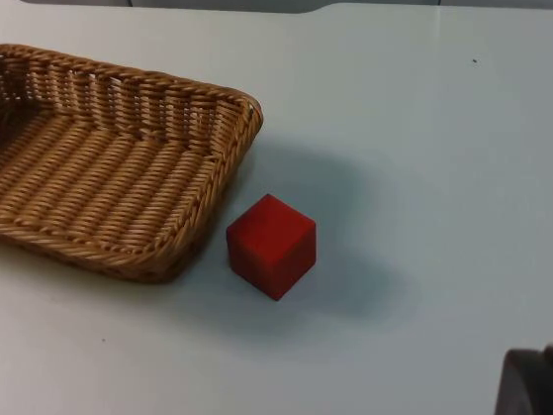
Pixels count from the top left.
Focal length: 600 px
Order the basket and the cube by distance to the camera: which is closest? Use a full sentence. Of the two, the basket and the cube, the one nearest the camera is the cube.
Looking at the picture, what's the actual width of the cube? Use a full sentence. The cube is roughly 69mm across.
